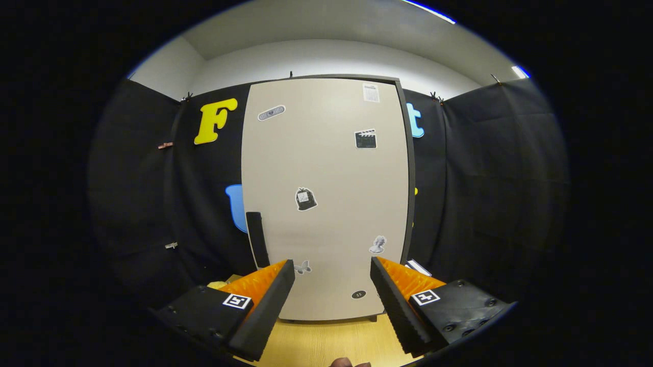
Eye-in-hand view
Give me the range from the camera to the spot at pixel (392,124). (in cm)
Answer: Close to 27.9 cm.
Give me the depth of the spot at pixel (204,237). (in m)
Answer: The depth is 0.680 m.
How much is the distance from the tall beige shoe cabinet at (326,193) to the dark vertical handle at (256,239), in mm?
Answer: About 176 mm.
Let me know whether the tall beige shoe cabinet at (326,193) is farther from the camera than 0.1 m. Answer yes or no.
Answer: Yes.
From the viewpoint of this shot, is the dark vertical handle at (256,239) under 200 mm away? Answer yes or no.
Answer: No.
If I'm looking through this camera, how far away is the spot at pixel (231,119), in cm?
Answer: 69.1 cm, roughly.
